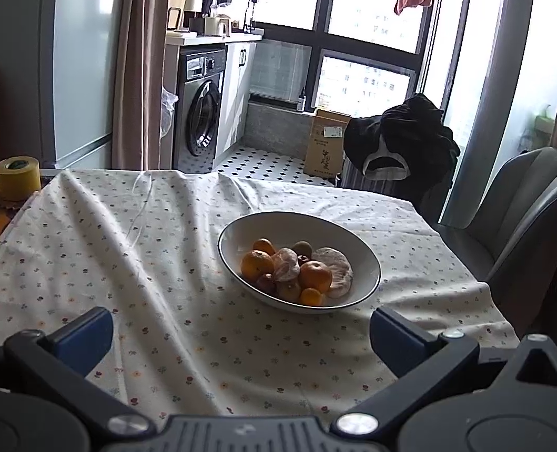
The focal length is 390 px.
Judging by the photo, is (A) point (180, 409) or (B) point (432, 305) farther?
(B) point (432, 305)

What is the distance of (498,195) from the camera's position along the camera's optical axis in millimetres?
1326

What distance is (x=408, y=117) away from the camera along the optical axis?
56.15 inches

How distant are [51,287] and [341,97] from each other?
2.95m

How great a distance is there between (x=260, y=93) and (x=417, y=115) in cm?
195.5

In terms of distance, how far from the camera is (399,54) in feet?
8.89

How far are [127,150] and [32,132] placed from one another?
436mm

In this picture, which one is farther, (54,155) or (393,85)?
(393,85)

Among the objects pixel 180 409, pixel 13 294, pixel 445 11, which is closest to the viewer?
pixel 180 409

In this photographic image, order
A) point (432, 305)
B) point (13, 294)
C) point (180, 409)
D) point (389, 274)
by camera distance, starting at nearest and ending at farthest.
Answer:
1. point (180, 409)
2. point (13, 294)
3. point (432, 305)
4. point (389, 274)

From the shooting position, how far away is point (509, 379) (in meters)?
0.07

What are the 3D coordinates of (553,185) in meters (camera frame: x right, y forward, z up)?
(0.876, 1.012, 0.121)

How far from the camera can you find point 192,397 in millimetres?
321

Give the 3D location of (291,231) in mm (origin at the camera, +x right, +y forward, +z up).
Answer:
(18, 569, -8)

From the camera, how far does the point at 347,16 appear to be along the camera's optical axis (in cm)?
266.1

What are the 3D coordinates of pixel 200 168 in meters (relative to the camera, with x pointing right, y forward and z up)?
(-0.463, 2.293, 0.345)

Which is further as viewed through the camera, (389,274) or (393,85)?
(393,85)

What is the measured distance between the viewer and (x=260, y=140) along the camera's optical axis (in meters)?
3.15

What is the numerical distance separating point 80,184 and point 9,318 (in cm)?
32.3

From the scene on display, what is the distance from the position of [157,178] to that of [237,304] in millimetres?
357

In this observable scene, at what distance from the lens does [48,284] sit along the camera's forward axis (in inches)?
15.70

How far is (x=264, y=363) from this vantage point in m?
0.38

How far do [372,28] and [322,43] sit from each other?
41.5 centimetres
